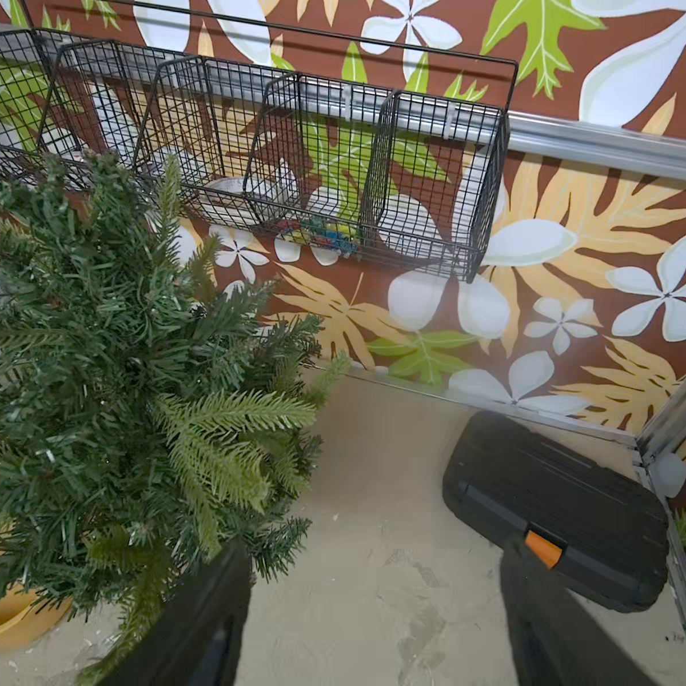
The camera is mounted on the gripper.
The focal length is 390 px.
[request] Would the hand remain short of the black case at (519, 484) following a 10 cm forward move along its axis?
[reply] Yes
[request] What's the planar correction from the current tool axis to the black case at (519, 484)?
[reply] The gripper should go 0.172 m to the right and 0.262 m down.
